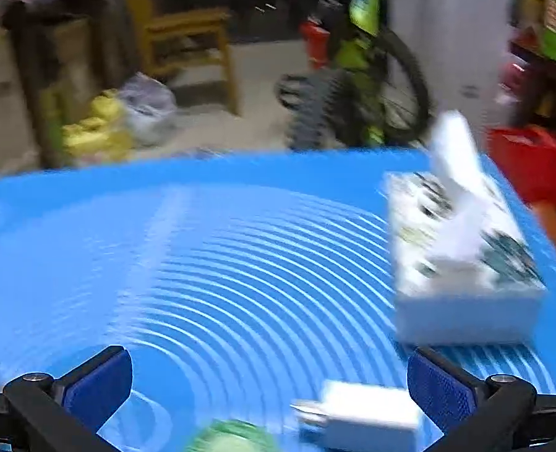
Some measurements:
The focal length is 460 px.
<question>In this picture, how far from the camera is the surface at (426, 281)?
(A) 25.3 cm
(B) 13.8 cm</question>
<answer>(A) 25.3 cm</answer>
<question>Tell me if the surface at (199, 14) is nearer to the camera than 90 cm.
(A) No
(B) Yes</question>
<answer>(A) No</answer>
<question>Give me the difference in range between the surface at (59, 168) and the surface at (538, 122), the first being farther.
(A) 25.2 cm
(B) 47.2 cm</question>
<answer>(A) 25.2 cm</answer>
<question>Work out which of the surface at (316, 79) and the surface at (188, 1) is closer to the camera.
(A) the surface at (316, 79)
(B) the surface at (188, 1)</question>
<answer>(A) the surface at (316, 79)</answer>
